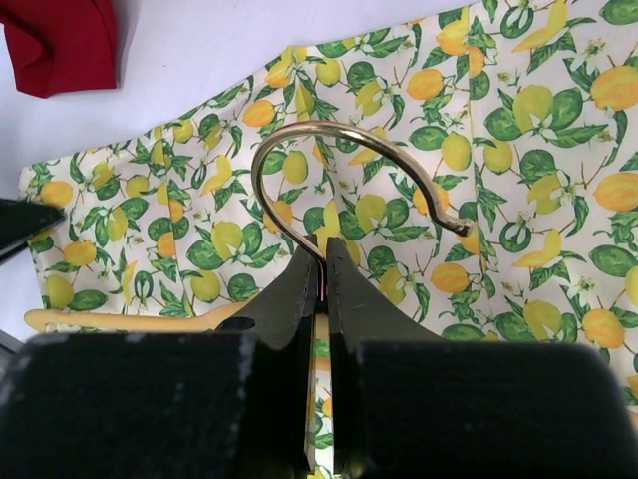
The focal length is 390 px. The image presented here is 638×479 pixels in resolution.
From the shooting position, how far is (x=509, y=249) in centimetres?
25.9

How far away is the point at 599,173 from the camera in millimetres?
243

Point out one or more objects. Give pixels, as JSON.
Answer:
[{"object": "skirt", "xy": [498, 200]}]

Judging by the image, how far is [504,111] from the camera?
0.269 m

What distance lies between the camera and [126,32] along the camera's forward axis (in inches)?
14.47

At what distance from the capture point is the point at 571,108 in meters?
0.252

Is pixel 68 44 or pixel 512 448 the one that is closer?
pixel 512 448

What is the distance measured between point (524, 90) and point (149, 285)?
1.017ft

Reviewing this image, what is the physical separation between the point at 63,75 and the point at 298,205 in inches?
9.75

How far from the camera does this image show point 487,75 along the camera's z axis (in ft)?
0.898

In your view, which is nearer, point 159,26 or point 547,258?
point 547,258

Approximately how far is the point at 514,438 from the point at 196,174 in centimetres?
30.4

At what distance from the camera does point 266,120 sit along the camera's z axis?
0.301 m

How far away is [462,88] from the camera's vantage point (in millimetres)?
279

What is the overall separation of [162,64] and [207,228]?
16.6cm

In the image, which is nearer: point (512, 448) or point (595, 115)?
point (512, 448)

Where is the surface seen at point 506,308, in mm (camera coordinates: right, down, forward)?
(127, 61, 257)

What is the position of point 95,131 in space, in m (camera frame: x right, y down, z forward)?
(-0.204, -0.079, 0.358)
